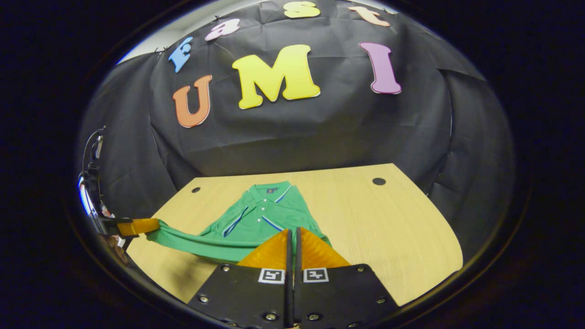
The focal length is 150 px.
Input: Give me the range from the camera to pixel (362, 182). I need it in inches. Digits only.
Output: 19.4
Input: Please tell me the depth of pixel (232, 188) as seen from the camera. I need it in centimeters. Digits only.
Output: 59.8
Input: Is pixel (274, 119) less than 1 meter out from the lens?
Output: yes
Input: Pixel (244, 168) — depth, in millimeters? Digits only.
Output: 691
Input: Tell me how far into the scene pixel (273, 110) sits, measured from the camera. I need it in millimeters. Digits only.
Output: 550
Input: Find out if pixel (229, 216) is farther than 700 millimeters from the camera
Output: no
